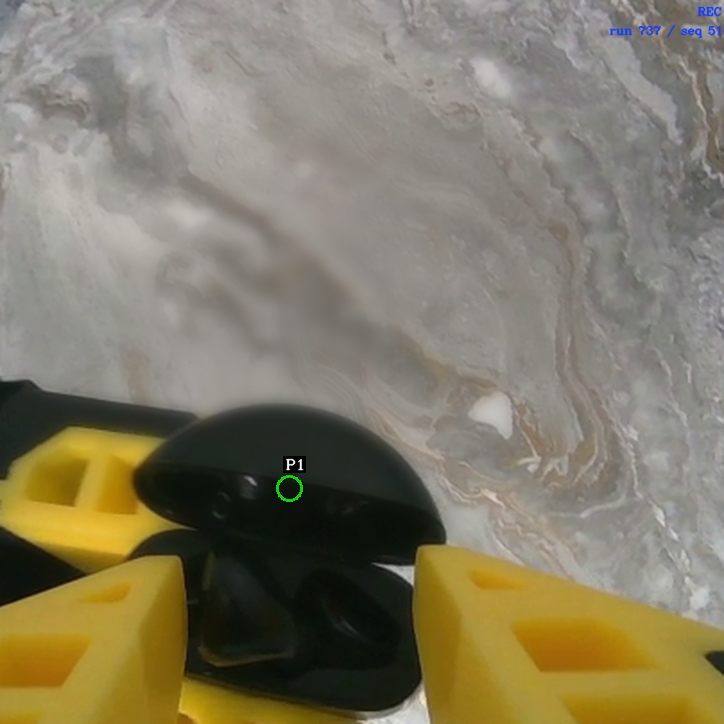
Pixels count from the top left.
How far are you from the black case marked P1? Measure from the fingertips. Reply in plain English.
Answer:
Close to 1.3 cm.
